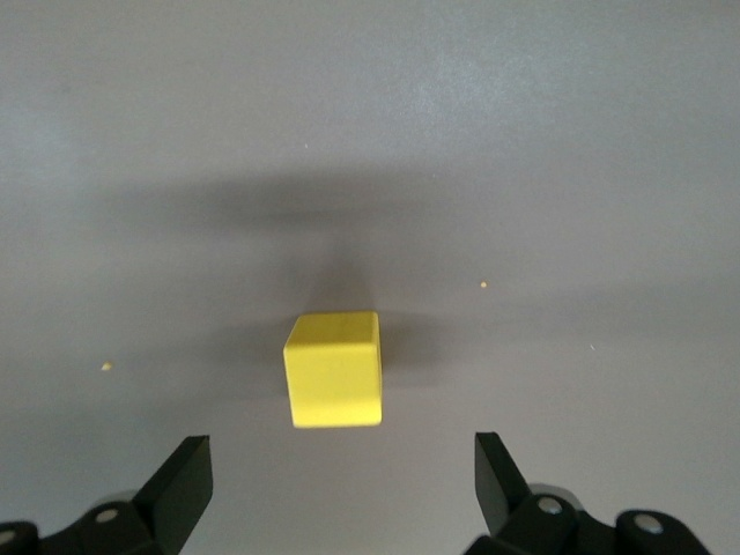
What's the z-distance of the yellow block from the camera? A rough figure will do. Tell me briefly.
24 cm, roughly.
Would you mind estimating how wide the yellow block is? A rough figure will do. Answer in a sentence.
It's about 5 cm across.
